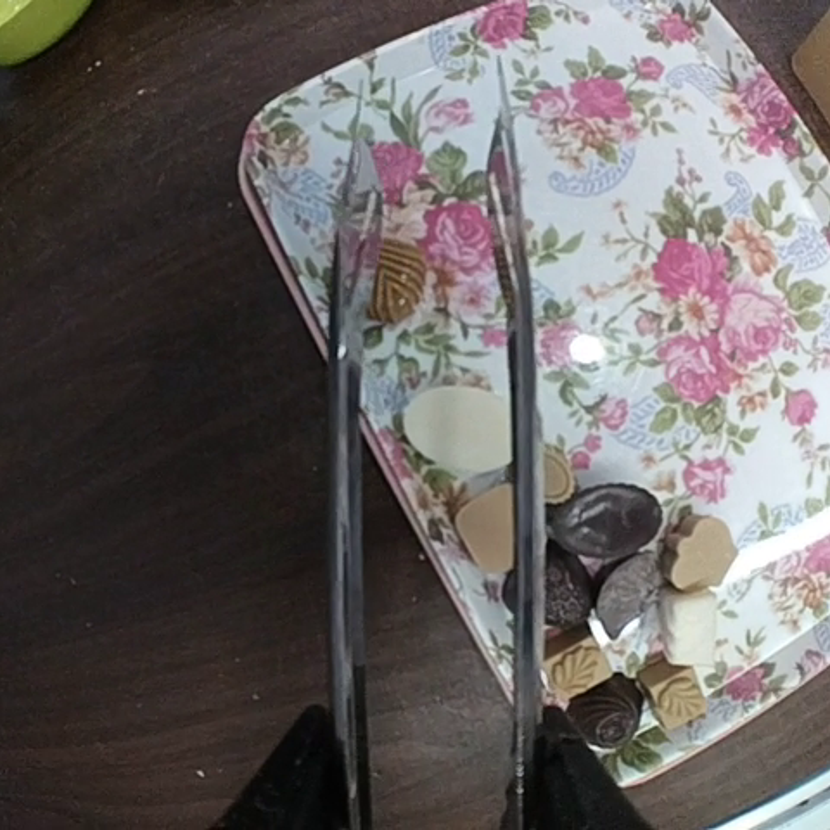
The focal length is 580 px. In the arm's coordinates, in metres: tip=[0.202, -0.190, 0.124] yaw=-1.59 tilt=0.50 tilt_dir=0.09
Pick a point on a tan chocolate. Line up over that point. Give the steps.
Tan chocolate: pixel (697, 557)
Going straight down, the gripper lands at: (450, 598)
Offset right in the image ≈ 0.085 m
Offset up in the image ≈ 0.018 m
Image right, in the arm's axes = (cos(yaw), sin(yaw)) = (cos(-1.59), sin(-1.59)) = (-0.019, -1.000)
Image up, in the arm's axes = (-sin(yaw), cos(yaw)) = (1.000, -0.019)
Move = offset right * image right + offset up * image up = 0.085 * (-0.019, -1.000) + 0.018 * (1.000, -0.019) = (0.016, -0.085) m
New position = tip + move = (0.202, -0.190) + (0.016, -0.085) = (0.218, -0.275) m
Length of the move = sqrt(0.016^2 + (-0.085)^2) = 0.086 m
Already lined up (within 0.02 m)? 0.086 >= 0.02, so no
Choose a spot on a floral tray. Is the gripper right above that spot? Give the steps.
Floral tray: pixel (732, 355)
Going straight down, the gripper lands at: (450, 598)
Offset right in the image ≈ 0.106 m
Offset up in the image ≈ 0.090 m
Image right, in the arm's axes = (cos(yaw), sin(yaw)) = (cos(-1.59), sin(-1.59)) = (-0.019, -1.000)
Image up, in the arm's axes = (-sin(yaw), cos(yaw)) = (1.000, -0.019)
Move = offset right * image right + offset up * image up = 0.106 * (-0.019, -1.000) + 0.090 * (1.000, -0.019) = (0.088, -0.108) m
New position = tip + move = (0.202, -0.190) + (0.088, -0.108) = (0.290, -0.298) m
Length of the move = sqrt(0.088^2 + (-0.108)^2) = 0.139 m
Lined up (within 0.02 m)? 0.139 >= 0.02, so no
